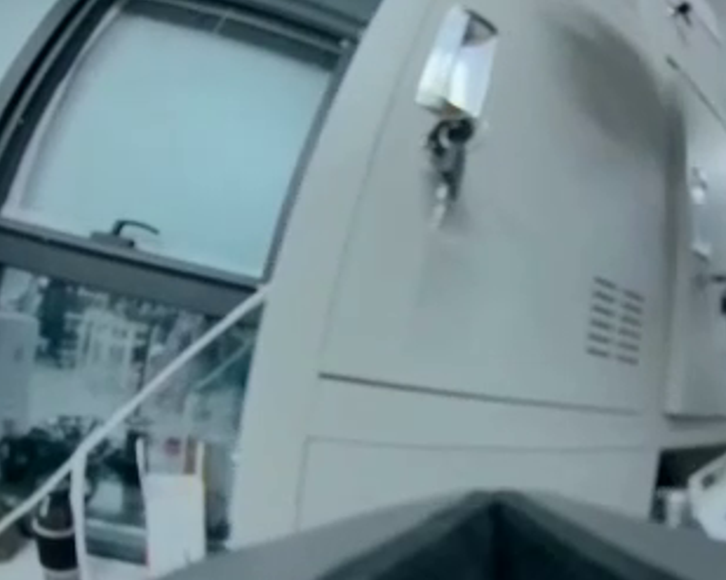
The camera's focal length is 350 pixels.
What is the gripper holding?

Nothing that can be seen

Which one is more distant from the lens: point (280, 214) or point (574, 144)?

point (280, 214)

What's the camera depth reading for the door @ (515, 233), in centimeters?

around 20.8 centimetres

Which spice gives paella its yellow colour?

Saffron

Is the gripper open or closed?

It looks closed

Next: point (597, 102) or point (550, 381), which is closer to the camera?

point (550, 381)

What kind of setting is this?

Indoors, by a window and metal lockers

How far does point (706, 184) lie from the point of view of this shot, in centimeters?

around 27.3 centimetres

